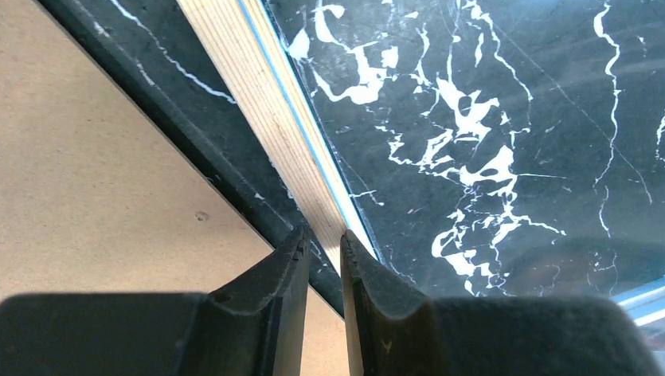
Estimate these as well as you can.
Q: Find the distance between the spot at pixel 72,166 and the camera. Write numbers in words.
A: five inches
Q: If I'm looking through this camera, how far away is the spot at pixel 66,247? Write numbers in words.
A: six inches
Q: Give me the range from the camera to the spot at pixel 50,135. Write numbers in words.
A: five inches
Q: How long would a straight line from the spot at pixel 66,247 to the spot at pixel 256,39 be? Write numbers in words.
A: five inches
